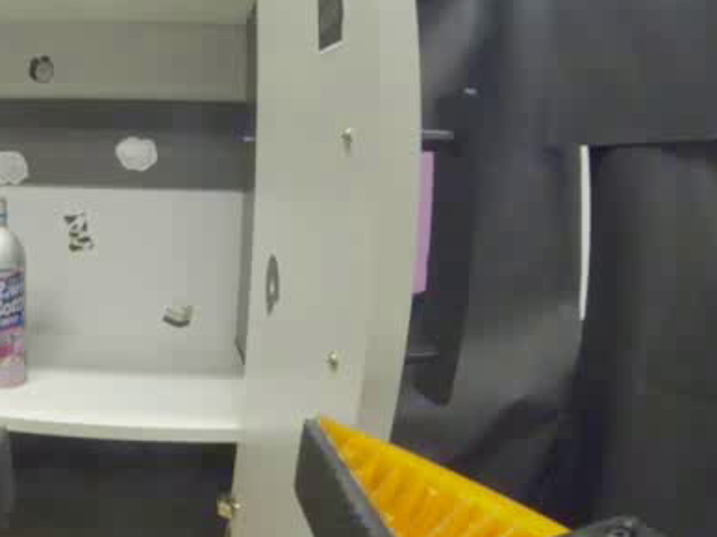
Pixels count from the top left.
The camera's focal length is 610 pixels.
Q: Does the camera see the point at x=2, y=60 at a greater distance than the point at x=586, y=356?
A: no
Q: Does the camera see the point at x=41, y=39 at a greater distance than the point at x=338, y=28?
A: yes
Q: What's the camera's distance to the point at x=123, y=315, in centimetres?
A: Approximately 67.5 cm.
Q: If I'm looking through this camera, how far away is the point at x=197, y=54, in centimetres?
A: About 64.9 cm.
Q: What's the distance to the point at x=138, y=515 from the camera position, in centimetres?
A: That's 60.9 cm.
